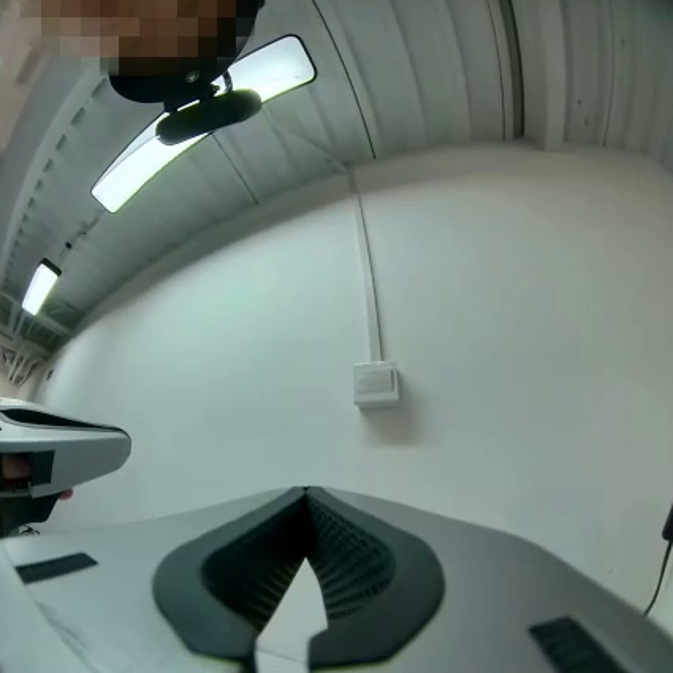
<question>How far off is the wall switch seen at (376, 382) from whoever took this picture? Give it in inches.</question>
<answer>16.7</answer>
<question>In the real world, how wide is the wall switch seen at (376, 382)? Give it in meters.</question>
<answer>0.080</answer>
